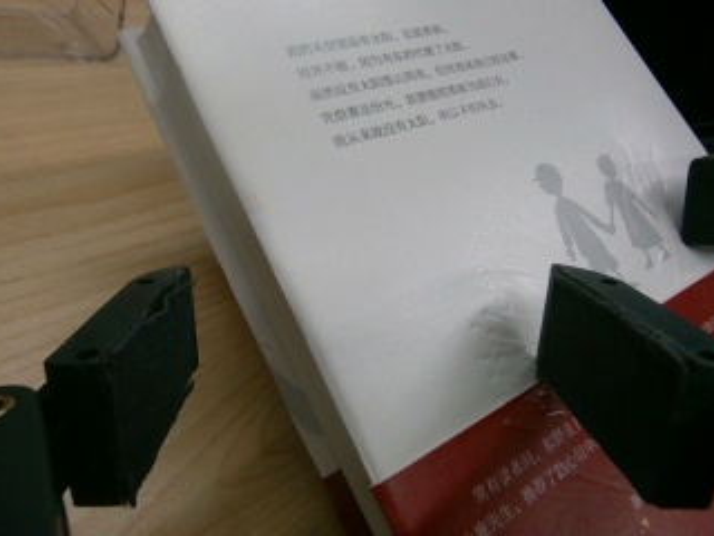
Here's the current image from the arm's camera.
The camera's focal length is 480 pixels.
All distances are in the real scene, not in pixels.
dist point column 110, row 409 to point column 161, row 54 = 3.2 in.
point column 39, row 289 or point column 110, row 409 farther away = Point column 39, row 289.
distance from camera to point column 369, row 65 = 4.7 in.
